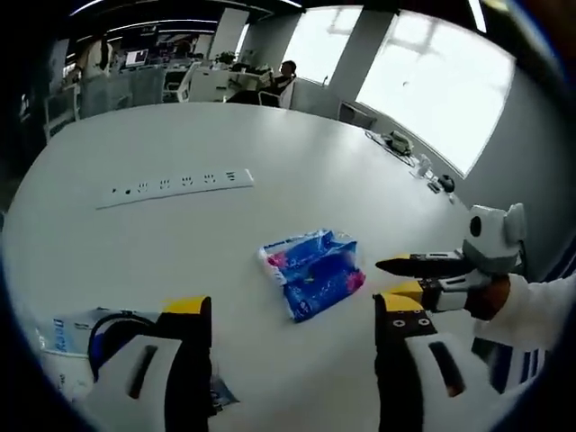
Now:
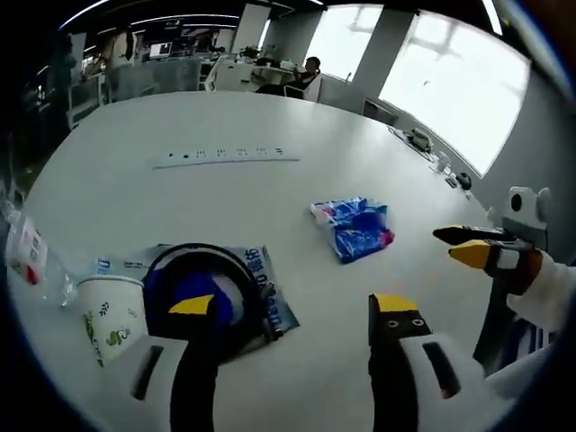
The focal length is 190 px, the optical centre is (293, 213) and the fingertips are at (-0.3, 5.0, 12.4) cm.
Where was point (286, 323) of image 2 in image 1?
[225, 398]
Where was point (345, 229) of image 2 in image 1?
[299, 282]
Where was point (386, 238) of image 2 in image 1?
[355, 280]
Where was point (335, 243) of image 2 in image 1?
[286, 300]
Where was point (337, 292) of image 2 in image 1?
[287, 358]
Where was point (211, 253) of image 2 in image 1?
[140, 324]
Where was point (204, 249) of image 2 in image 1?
[134, 319]
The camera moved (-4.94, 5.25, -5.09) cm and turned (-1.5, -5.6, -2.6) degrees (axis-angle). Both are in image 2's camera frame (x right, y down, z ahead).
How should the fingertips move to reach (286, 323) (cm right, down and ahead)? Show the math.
In image 1: (225, 398)
Lens distortion: too large to triangulate
Depth ≈ 15.5 cm
Right of the camera ≈ -0.6 cm
Down from the camera ≈ 10.2 cm
Offset = (right, down, depth) - fingertips = (-0.6, 10.2, 15.5) - (-0.3, 5.0, 12.4) = (-0.3, 5.2, 3.1) cm
Between the fingers? no
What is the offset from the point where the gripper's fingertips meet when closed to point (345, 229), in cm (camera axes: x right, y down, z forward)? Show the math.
In image 1: (299, 282)
Lens distortion: small
With the camera's turn undone = (299, 282) rotated by (1.5, 5.6, 2.6) degrees = (315, 278)
Shift in y = 278 - 229 = 49 px
Pixels from centre = 278 - 213 = 65 px
Depth = (focal length × move down - pixels from centre × move ahead) / shift = (190 × 5.25 - 65 × (-5.09)) / 49 = (997.5 - (-330.85)) / 49 = 1328.35 / 49 = 27.1 cm
Right of the camera ≈ 7.6 cm
Down from the camera ≈ 2.2 cm
Offset = (right, down, depth) - fingertips = (7.6, 2.2, 27.1) - (-0.3, 5.0, 12.4) = (7.9, -2.8, 14.7) cm
Between the fingers? no
